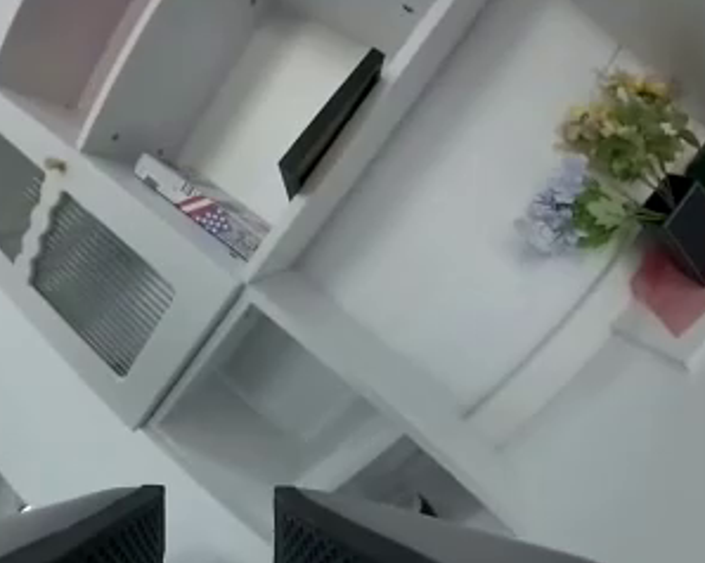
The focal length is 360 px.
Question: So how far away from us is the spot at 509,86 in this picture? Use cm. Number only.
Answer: 58.4

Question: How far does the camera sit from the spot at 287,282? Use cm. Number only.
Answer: 52.6

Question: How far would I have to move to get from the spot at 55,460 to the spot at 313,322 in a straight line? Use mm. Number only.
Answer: 1091

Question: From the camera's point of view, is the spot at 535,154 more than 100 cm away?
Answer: no

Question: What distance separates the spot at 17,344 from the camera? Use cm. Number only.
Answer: 74.9

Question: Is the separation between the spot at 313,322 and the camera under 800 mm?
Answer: yes

